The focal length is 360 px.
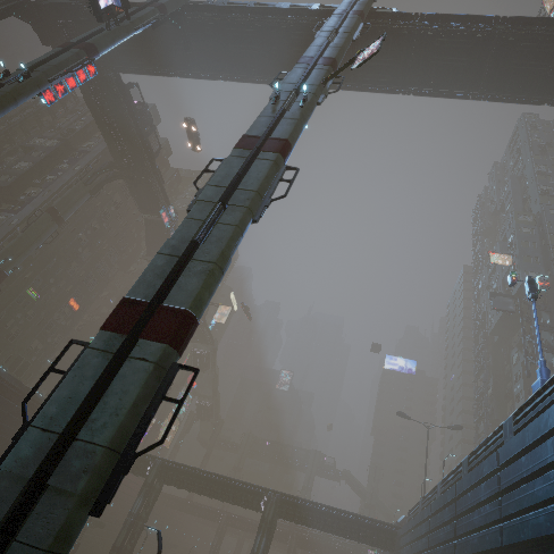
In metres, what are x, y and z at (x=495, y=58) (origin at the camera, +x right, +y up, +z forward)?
(17.38, 17.08, 28.84)

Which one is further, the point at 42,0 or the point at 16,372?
the point at 16,372

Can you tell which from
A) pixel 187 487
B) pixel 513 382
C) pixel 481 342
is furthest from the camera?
pixel 481 342

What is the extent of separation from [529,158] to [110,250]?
233 feet

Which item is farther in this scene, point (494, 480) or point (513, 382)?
point (513, 382)

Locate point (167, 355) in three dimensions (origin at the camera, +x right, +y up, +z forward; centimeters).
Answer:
(-262, -197, 899)

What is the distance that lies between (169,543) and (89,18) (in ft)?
273

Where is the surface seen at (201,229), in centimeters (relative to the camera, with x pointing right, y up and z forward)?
(-228, 139, 1178)

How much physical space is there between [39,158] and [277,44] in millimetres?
38256

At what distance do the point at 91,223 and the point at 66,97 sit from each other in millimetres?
29028

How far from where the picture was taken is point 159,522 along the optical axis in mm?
69243

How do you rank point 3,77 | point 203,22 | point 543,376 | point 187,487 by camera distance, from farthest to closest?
point 187,487
point 203,22
point 3,77
point 543,376

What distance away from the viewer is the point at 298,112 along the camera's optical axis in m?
16.9

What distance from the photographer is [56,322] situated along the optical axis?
176 feet

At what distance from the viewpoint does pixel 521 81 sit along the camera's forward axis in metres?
29.2

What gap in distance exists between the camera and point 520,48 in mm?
27849

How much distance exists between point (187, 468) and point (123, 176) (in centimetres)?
3744

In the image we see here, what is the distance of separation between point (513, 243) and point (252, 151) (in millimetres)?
48545

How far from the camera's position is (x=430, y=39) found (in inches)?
1164

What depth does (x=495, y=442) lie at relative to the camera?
51.3 ft

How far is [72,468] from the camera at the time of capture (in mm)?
7279

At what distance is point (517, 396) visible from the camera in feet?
147

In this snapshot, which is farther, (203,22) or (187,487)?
(187,487)
